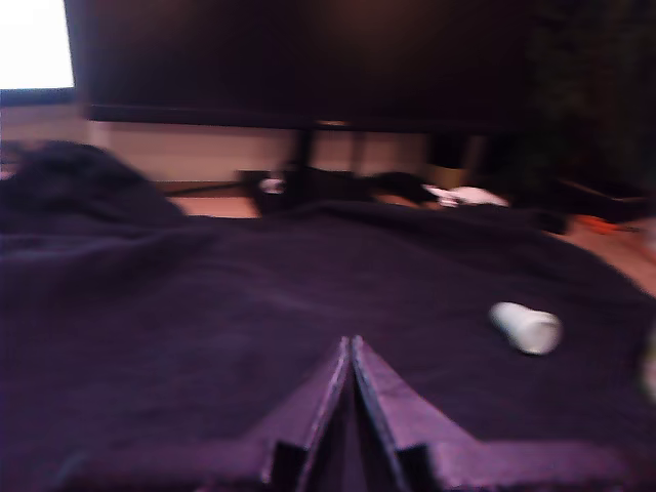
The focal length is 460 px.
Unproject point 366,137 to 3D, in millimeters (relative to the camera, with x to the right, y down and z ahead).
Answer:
(55, -176, 723)

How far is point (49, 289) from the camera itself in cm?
34.1

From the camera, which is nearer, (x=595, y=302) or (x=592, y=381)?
(x=592, y=381)

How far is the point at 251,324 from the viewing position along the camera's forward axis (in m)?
0.362

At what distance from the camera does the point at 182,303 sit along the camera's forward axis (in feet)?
1.228

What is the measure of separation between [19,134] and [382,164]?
505 mm

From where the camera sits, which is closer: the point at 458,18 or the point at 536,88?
the point at 458,18

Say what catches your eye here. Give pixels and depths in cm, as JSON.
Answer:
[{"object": "capsule", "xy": [525, 327], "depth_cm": 36.2}]

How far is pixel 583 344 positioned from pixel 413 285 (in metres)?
0.149

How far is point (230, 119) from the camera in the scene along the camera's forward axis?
1.811 ft

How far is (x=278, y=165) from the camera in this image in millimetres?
697

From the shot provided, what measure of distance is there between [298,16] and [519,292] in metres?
0.375

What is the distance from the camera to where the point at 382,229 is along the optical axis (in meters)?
0.524

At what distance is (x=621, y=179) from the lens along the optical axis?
0.702 meters

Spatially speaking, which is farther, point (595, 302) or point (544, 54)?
point (544, 54)

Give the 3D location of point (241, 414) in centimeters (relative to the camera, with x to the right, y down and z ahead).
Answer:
(-5.5, 10.1, 28.4)

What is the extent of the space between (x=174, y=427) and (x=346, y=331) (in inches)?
5.81

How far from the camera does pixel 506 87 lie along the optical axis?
0.635 metres
